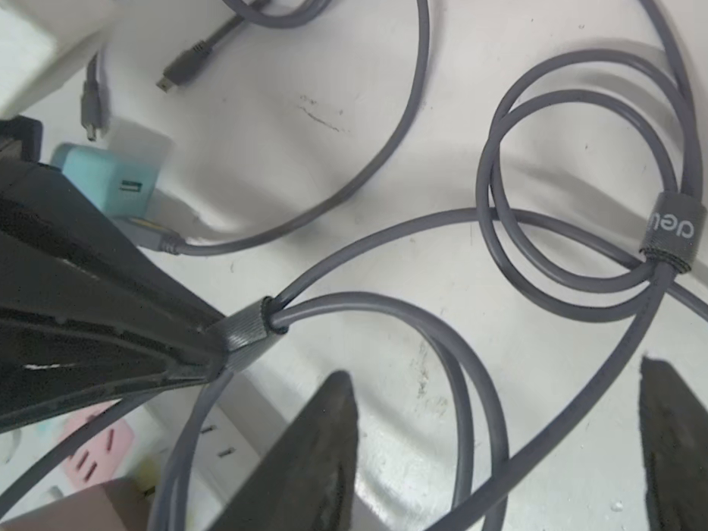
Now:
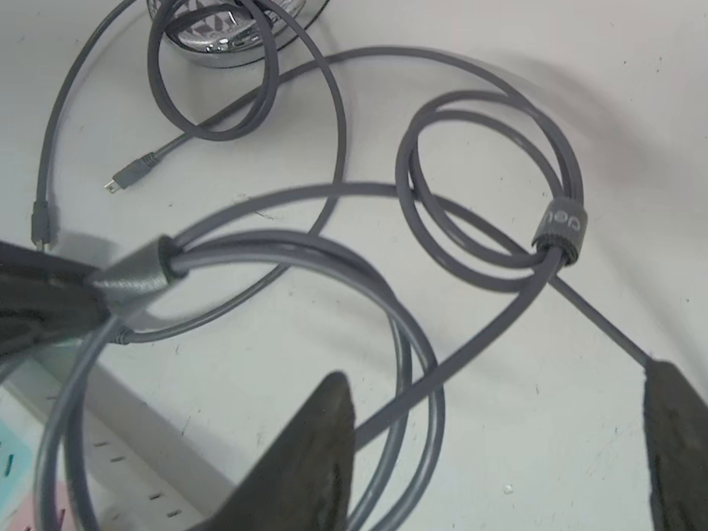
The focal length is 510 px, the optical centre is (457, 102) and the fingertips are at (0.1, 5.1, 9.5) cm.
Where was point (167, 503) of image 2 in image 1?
[233, 457]
